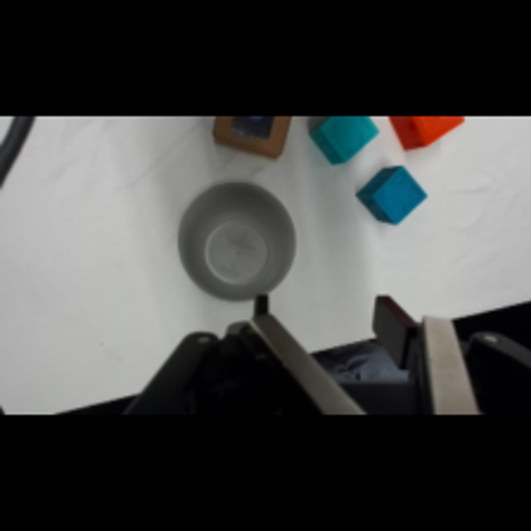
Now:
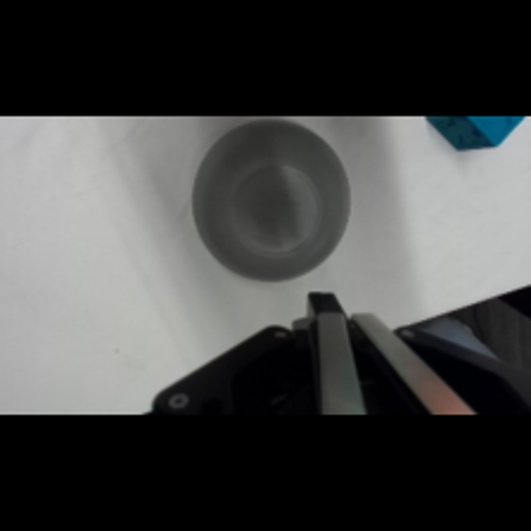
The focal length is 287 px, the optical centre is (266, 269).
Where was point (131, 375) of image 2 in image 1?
[110, 366]
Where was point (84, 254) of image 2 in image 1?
[87, 265]
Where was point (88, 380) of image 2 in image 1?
[73, 367]
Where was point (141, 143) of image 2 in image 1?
[144, 189]
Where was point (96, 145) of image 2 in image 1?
[110, 186]
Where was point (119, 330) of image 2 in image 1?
[106, 328]
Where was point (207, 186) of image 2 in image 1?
[190, 226]
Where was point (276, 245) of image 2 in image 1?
[237, 275]
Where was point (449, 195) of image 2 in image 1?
[371, 252]
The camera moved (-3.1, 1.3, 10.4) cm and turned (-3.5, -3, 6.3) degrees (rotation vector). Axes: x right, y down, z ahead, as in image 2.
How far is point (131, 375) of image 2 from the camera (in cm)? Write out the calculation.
Match in image 1: (110, 366)
Lens distortion: small
Without the rotation = (110, 366) rotated by (3.5, 3, -6.3) degrees = (142, 360)
Shift in y = 360 − 375 = -15 px
Pixels from centre = 360 − 269 = 91 px
Depth = (focal length × move down − pixels from centre × move ahead) / shift = (287 × 1.3 − 91 × 10.4) / (-15) = (373.1 − 946.4) / (-15) = -573.3 / (-15) = 38.2 cm
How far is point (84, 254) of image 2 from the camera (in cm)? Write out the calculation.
Match in image 1: (87, 265)
Lens distortion: small
Without the rotation = (87, 265) rotated by (3.5, 3, -6.3) degrees = (107, 266)
Shift in x = 107 − 84 = 23 px
Pixels from centre = 107 − 266 = -159 px
Depth = (focal length × move right − pixels from centre × move ahead) / shift = (287 × (-3.1) − (-159) × 10.4) / 23 = (-889.7 − (-1653.6)) / 23 = 763.9 / 23 = 33.2 cm
